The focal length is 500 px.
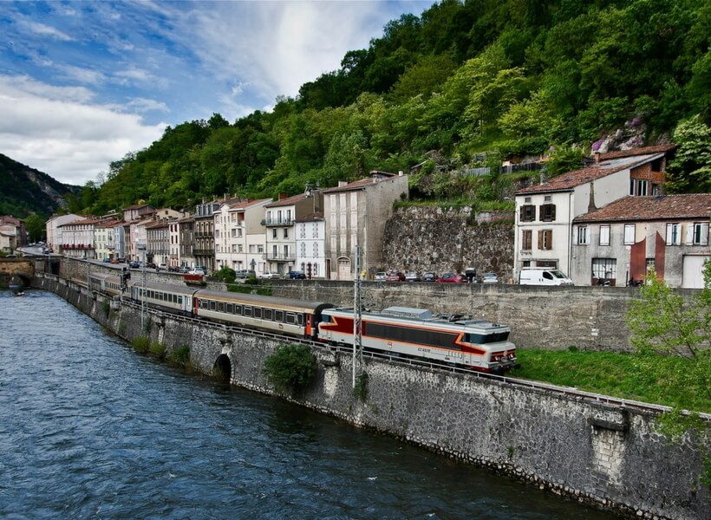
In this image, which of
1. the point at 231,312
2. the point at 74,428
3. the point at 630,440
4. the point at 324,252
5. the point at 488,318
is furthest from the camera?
the point at 324,252

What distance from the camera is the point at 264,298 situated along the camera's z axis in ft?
116

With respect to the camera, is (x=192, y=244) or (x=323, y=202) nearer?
(x=323, y=202)

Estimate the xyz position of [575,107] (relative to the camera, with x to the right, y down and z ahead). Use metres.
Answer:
(20.99, -14.61, 47.44)

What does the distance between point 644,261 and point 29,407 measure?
3574 centimetres

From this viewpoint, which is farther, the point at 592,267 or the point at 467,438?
the point at 592,267

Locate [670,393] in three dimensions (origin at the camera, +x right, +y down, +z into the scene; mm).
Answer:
(11728, 4985, 18484)

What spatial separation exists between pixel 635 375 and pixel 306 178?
53502 millimetres

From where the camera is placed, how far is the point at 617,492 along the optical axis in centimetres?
1655

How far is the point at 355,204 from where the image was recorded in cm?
4762

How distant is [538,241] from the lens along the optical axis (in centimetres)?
3403

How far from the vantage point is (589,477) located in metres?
17.2

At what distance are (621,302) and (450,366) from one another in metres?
9.96

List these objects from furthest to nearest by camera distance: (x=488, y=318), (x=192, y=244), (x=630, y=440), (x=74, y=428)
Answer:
(x=192, y=244) → (x=488, y=318) → (x=74, y=428) → (x=630, y=440)

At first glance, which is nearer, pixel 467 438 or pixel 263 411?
pixel 467 438

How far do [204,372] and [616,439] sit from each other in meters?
26.0

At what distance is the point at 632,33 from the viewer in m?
40.4

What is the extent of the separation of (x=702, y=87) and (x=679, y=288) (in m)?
20.4

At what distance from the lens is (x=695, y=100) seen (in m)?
36.4

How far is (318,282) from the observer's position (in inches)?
1647

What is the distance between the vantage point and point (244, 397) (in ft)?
96.2

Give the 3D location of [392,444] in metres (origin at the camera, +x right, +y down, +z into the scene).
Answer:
(1.67, 8.34, 22.48)

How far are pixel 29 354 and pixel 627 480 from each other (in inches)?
1634
